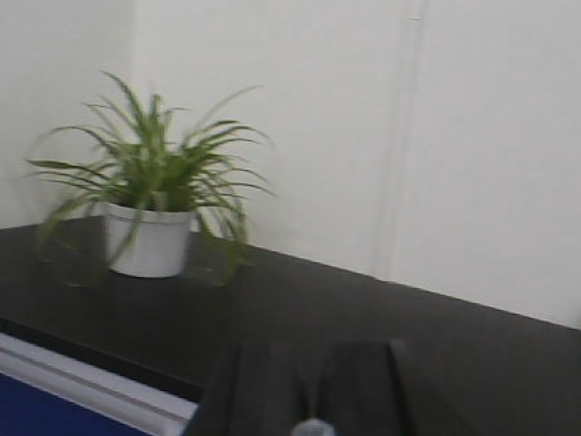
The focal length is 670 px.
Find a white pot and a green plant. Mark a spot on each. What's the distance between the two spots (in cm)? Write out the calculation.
White pot: pixel (154, 254), depth ≈ 124.1 cm
Green plant: pixel (141, 170), depth ≈ 122.5 cm
Gap across the image ≈ 15.6 cm
Depth gap = 124.1 − 122.5 = 1.6 cm
Straight-line distance = √(gap across the image² + depth gap²) = √(15.6² + 1.6²) = 15.7 cm
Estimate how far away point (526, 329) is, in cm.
128.3
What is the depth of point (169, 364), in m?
0.886
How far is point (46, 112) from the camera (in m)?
1.516
